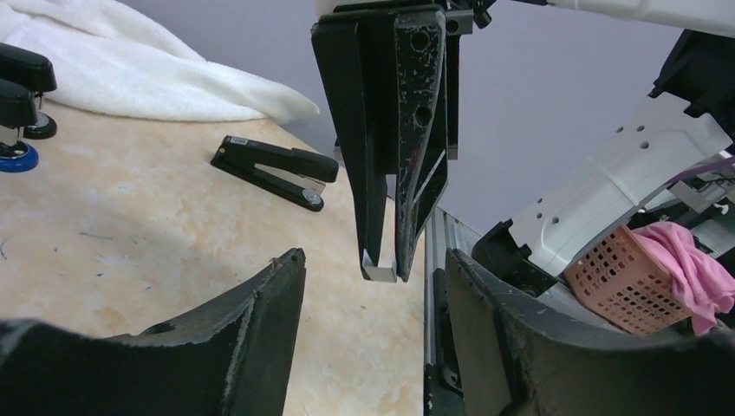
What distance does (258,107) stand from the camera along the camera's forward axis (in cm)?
59.1

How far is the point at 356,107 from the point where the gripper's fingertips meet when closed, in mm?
75

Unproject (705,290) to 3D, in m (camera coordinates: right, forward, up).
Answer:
(0.658, 0.732, -0.163)

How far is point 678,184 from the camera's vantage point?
0.81m

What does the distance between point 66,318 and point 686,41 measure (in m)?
0.53

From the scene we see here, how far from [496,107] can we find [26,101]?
617 millimetres

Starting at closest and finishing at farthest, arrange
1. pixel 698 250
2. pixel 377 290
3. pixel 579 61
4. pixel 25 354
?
pixel 25 354
pixel 377 290
pixel 579 61
pixel 698 250

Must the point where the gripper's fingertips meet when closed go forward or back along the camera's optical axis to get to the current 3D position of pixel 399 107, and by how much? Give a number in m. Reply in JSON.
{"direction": "forward", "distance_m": 0.027}

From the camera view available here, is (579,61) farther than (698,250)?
No

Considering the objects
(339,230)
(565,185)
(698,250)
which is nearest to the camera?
(565,185)

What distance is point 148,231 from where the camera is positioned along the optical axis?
1.093 ft

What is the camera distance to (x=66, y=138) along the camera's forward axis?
356mm

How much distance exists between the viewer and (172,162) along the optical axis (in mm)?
418

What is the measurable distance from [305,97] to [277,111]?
0.05 m

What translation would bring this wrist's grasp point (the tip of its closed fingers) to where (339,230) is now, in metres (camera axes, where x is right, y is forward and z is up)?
(-0.046, 0.358, -0.012)

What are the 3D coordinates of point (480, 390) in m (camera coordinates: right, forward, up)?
(0.028, 0.097, -0.047)

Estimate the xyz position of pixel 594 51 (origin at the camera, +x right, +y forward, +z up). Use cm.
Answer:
(35.5, 59.5, 25.1)

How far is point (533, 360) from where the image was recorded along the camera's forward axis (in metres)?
0.07

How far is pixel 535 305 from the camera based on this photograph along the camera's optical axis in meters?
0.09

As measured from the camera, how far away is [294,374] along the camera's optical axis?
1.026ft

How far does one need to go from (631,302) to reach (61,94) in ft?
3.32

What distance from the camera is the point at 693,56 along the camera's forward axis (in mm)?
319

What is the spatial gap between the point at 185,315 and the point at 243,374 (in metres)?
0.02

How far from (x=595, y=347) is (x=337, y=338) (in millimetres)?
346

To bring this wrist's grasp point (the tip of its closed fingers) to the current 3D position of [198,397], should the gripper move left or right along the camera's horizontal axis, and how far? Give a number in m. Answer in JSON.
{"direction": "left", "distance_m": 0.028}

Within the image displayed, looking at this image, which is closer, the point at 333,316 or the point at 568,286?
the point at 333,316

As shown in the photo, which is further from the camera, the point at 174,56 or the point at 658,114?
the point at 174,56
